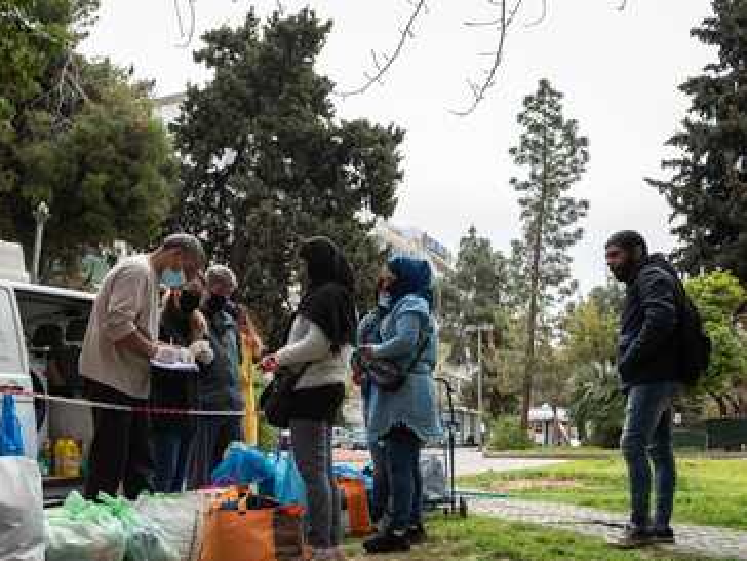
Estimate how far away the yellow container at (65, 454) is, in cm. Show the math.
Edges: (66, 436), (66, 478)
Actual size ≈ 30.3 cm
Apparent size = 478 − 436 = 42 px
Focal length ≈ 1000 px
Depth = focal length × actual size / apparent size = 1000 × 30.3 / 42 = 721.4 cm
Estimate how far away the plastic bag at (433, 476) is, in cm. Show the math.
Edges: (432, 453), (436, 499)
Actual size ≈ 38.4 cm
Apparent size = √((436 − 432)² + (499 − 453)²) = 46 px
Depth = focal length × actual size / apparent size = 1000 × 38.4 / 46 = 834.8 cm
